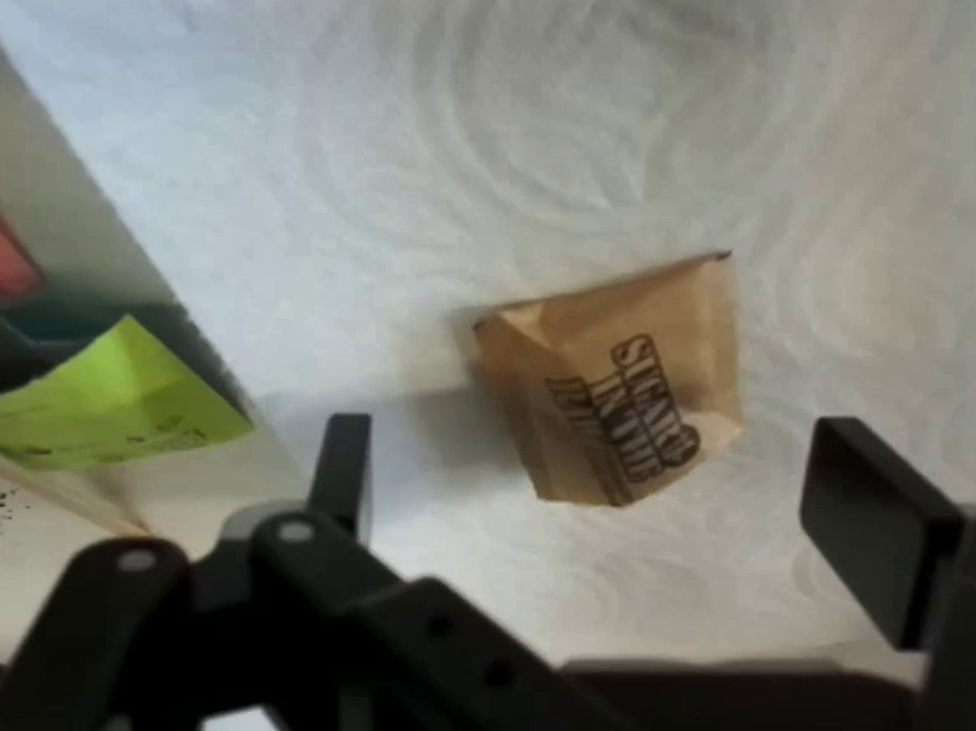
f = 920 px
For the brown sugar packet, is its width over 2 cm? Yes
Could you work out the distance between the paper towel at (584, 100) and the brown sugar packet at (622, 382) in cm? Best guess: 5.1 cm.
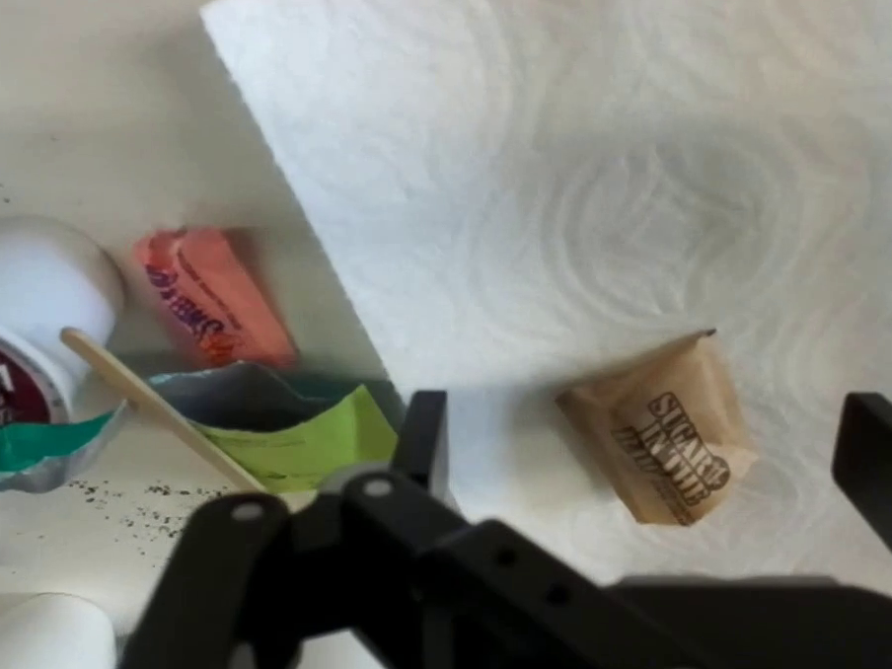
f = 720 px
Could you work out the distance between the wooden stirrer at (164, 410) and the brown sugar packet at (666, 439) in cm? Best guess: 12.9 cm.
